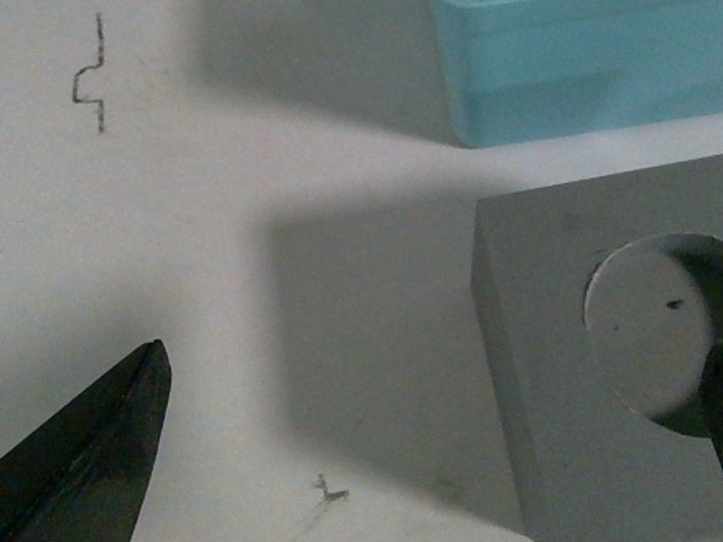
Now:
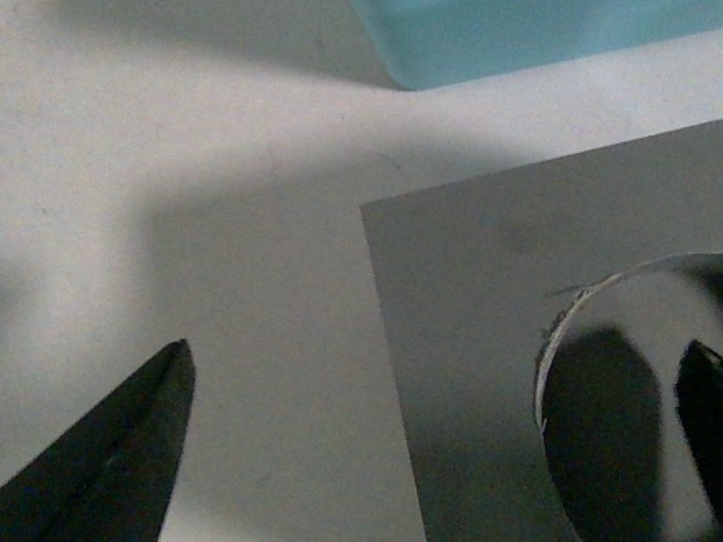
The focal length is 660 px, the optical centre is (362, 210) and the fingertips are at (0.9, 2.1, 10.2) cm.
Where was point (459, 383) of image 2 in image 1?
[538, 300]
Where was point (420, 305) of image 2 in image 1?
[512, 256]
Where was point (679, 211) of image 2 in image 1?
[666, 210]
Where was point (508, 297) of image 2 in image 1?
[566, 253]
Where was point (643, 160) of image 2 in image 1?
[645, 181]
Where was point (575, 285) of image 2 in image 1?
[606, 248]
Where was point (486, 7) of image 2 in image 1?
[537, 92]
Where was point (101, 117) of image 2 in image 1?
[233, 155]
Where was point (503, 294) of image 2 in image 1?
[563, 251]
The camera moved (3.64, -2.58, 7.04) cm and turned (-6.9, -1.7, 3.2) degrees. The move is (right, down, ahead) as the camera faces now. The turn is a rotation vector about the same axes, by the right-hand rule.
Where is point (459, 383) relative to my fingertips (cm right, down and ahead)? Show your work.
Same point in image 1: (538, 300)
Lens distortion: small
Corrected for the turn = (538, 300) rotated by (6.9, 1.7, -3.2) degrees = (560, 210)
Parallax in y = 210 - 383 = -173 px
Pixels from centre = 210 - 210 = 0 px
Depth = (focal length × move down - pixels from centre × move ahead) / parallax = (660 × (-2.58) - 0 × 7.04) / (-173) = (-1702.8 - 0) / (-173) = -1702.8 / (-173) = 9.8 cm
Right of the camera = (x - centre x) × depth / focal length = (459 - 362) × 9.8 / 660 = 1.4 cm
Down from the camera = (y - centre y) × depth / focal length = (383 - 210) × 9.8 / 660 = 2.6 cm
Offset = (right, down, depth) - fingertips = (1.4, 2.6, 9.8) - (0.9, 2.1, 10.2) = (0.5, 0.5, -0.4) cm
Is that point where the fingertips would close? yes
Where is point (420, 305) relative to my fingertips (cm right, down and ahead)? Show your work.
Same point in image 1: (512, 256)
Lens distortion: small
Corrected for the turn = (512, 256) rotated by (6.9, 1.7, -3.2) degrees = (533, 167)
Parallax in y = 167 - 305 = -138 px
Pixels from centre = 167 - 210 = -43 px
Depth = (focal length × move down - pixels from centre × move ahead) / parallax = (660 × (-2.58) - (-43) × 7.04) / (-138) = (-1702.8 - (-302.72)) / (-138) = -1400.08 / (-138) = 10.1 cm
Right of the camera = (x - centre x) × depth / focal length = (420 - 362) × 10.1 / 660 = 0.9 cm
Down from the camera = (y - centre y) × depth / focal length = (305 - 210) × 10.1 / 660 = 1.5 cm
Offset = (right, down, depth) - fingertips = (0.9, 1.5, 10.1) - (0.9, 2.1, 10.2) = (0.0, -0.6, -0.1) cm
Is that point where the fingertips would close? yes
